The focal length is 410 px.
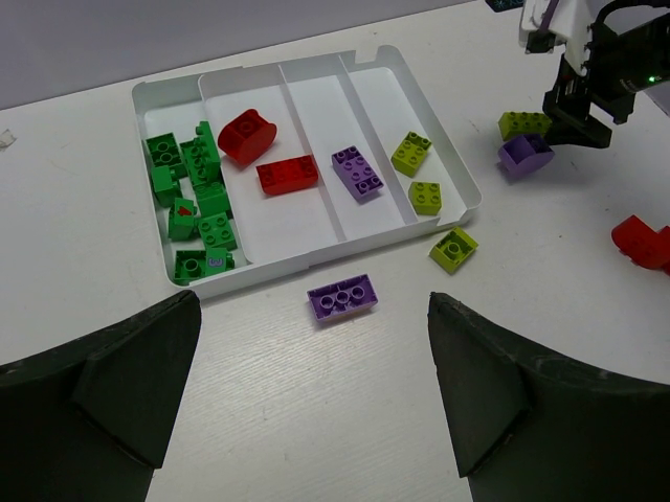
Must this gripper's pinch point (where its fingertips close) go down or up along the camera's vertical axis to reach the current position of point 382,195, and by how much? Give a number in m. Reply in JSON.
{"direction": "up", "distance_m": 0.086}

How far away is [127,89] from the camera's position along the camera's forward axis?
52.3 centimetres

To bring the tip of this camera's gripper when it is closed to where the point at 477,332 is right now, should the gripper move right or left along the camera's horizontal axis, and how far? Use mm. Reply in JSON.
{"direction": "right", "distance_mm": 43}

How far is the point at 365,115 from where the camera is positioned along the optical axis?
0.507 m

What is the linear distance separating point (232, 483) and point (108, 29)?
0.503 metres

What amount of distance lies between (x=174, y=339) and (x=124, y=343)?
0.031 metres

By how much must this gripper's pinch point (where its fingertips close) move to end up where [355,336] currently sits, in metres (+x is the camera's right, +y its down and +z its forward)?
(0.033, 0.064, 0.259)

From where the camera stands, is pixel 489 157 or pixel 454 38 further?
pixel 454 38

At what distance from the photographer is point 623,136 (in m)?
0.548

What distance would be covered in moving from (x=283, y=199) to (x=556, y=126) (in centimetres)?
31.4

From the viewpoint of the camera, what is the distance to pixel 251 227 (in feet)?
1.470

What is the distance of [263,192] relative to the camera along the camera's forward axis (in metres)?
0.467

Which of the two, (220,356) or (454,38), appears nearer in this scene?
(220,356)

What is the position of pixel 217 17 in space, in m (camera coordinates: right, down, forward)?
(-0.138, -0.298, 0.510)

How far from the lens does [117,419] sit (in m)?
0.093

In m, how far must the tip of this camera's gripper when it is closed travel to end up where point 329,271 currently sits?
0.287

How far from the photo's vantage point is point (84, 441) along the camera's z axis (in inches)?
3.15

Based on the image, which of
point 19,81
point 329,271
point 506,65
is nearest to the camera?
point 329,271

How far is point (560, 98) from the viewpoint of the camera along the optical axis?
0.396 m

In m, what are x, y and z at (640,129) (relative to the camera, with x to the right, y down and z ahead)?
(0.428, -0.172, 0.556)

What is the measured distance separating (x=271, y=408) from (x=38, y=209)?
0.333m

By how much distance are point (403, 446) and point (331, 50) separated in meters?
0.512

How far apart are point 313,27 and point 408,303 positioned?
0.416 meters

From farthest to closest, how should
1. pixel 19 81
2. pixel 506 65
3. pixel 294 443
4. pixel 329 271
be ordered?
pixel 506 65 → pixel 19 81 → pixel 329 271 → pixel 294 443

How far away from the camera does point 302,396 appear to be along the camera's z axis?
0.380 meters

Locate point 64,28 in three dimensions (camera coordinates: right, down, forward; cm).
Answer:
(-29.2, -25.1, 45.1)

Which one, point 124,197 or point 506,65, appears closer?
point 124,197
